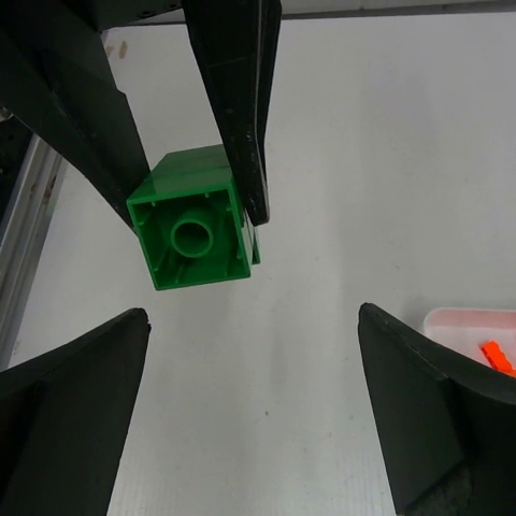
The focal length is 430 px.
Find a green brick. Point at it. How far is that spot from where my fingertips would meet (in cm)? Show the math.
Where the fingertips would meet: pixel (252, 316), depth ~ 14.9 cm
Green brick: pixel (195, 230), depth ~ 14.2 cm
Forward = object depth - fingertip depth = 14.2 - 14.9 = -0.7 cm
Right of the fingertips ~ -1.9 cm
Down from the fingertips ~ -2.9 cm
Straight-line distance = sqrt(forward**2 + right**2 + down**2) = sqrt((-0.7)**2 + (-1.9)**2 + (-2.9)**2) = 3.5 cm
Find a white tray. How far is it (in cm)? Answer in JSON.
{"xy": [457, 328], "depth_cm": 33.2}
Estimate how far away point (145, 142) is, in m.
0.448
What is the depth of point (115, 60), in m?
0.510
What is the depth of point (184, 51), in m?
0.509
